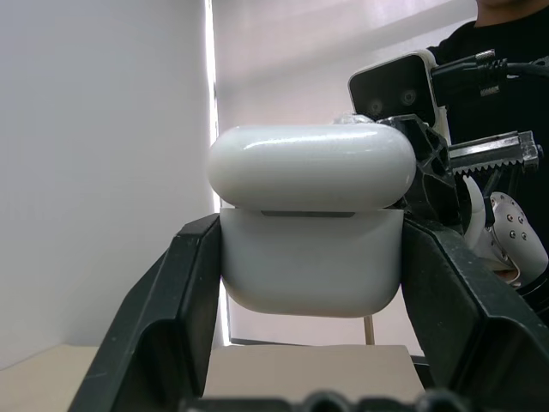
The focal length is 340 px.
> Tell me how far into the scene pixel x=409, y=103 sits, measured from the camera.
16.9 cm
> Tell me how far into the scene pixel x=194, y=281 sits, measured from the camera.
6.8 cm
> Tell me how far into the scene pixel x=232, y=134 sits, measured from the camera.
8.1 cm
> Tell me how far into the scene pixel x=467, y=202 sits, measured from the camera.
16.5 cm
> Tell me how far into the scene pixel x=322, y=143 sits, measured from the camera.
7.7 cm
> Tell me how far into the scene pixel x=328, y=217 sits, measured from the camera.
8.8 cm
